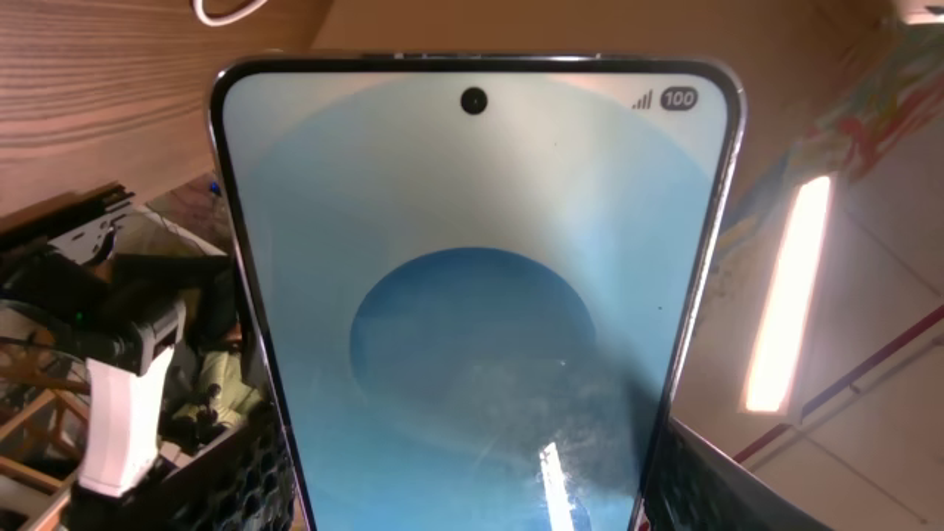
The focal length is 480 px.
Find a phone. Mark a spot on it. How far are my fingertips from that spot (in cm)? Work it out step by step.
Where the fingertips would meet: at (468, 435), depth ~ 9.5 cm
Phone: at (477, 196), depth ~ 6.8 cm
Ahead = object depth - fingertip depth = 6.8 - 9.5 = -2.7 cm
Right of the fingertips ~ 0.2 cm
Down from the fingertips ~ -4.4 cm
Total distance = sqrt(ahead**2 + right**2 + down**2) = sqrt((-2.7)**2 + 0.2**2 + (-4.4)**2) = 5.2 cm
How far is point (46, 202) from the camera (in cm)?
45.7
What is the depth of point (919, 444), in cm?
189.2
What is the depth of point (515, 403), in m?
0.084
